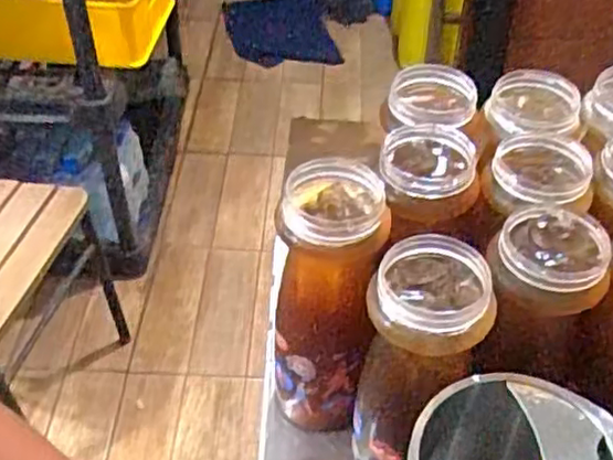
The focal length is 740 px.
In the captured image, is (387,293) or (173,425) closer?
(387,293)

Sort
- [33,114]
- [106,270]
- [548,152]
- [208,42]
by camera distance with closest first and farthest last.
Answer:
[548,152], [33,114], [106,270], [208,42]

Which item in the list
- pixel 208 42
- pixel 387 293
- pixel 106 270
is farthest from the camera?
pixel 208 42

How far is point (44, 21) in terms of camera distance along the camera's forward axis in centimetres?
154.9

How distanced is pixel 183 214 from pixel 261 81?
747mm

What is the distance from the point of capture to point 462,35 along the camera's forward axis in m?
2.497

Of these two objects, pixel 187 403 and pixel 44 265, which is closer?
pixel 44 265

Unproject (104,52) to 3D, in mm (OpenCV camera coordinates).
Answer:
(-437, -382, 1650)

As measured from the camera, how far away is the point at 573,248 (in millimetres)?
477

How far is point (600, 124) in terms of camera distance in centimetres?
60.1

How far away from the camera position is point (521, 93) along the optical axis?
2.064ft

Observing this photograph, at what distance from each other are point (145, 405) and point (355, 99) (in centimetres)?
138.1

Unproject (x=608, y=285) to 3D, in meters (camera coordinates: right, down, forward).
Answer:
(0.191, 0.035, 0.462)

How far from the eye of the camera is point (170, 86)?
233.0 cm

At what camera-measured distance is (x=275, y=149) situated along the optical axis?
235.5cm

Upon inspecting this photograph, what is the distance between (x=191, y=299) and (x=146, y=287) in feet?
0.380

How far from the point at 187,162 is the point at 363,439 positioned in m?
1.658

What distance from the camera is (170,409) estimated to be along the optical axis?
1.652 metres

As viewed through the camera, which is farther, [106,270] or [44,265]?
[106,270]

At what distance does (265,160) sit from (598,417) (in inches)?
76.25

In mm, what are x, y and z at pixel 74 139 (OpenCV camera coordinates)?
(-483, -187, 1577)

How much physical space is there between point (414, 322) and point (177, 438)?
1.321 metres

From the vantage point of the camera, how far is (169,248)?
1.789 metres
